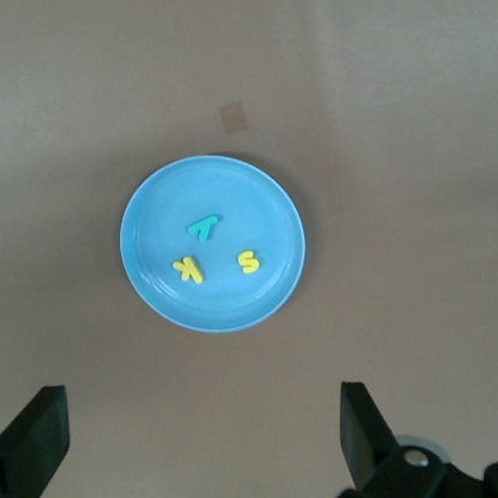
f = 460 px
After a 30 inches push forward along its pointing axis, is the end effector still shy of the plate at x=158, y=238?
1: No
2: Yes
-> 1
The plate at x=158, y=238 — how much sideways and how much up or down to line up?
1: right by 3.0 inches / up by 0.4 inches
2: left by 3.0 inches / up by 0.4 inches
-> 2
